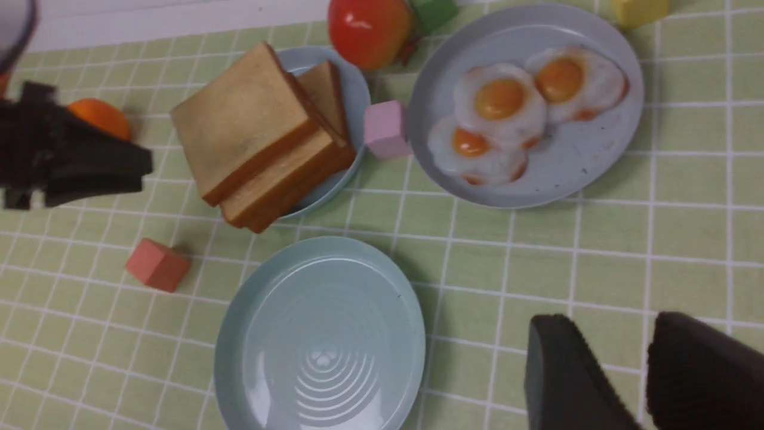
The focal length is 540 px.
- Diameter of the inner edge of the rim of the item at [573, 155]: 17.9 cm
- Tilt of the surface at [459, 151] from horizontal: 8 deg
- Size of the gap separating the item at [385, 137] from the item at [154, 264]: 21.4 cm
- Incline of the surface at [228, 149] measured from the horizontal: 7 deg
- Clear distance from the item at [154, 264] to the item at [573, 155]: 24.7 cm
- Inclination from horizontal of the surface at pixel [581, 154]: 5 deg
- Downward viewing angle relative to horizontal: 58 deg
